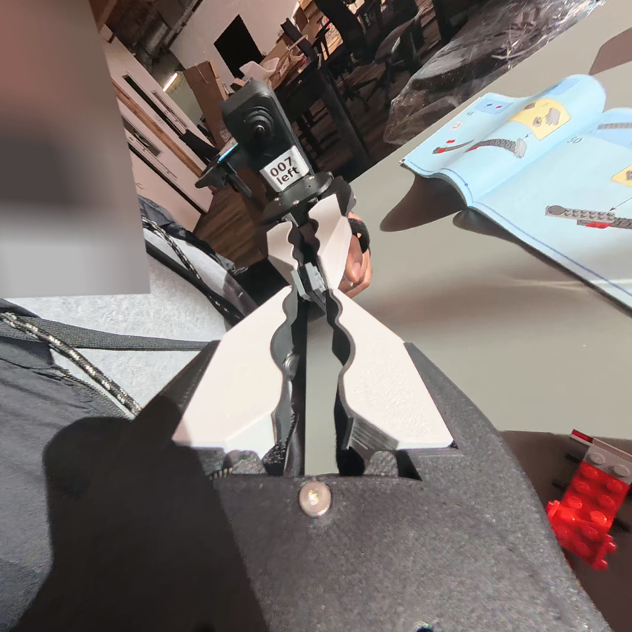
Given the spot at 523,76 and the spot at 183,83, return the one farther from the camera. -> I'd go with the spot at 183,83.
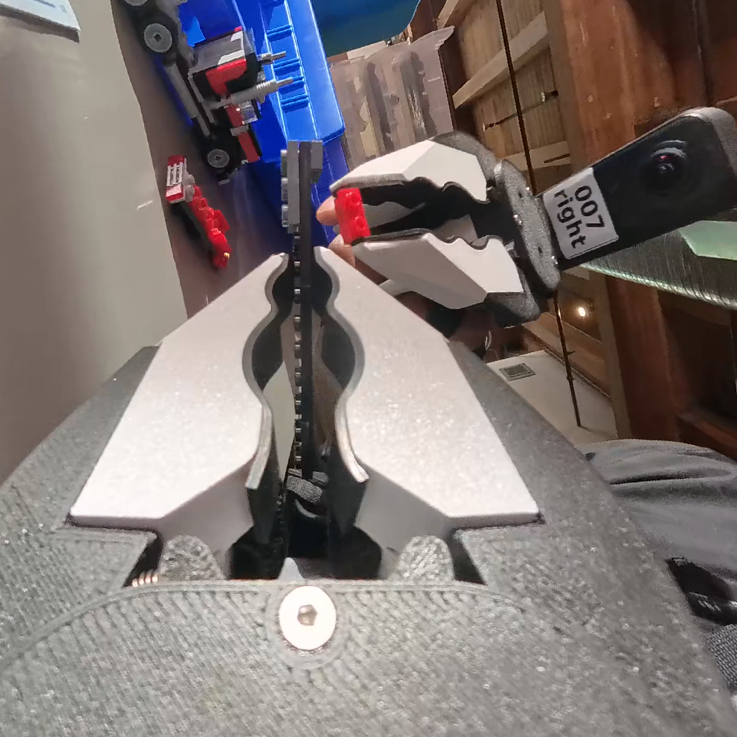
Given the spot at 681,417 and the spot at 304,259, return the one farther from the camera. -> I'd go with the spot at 681,417.
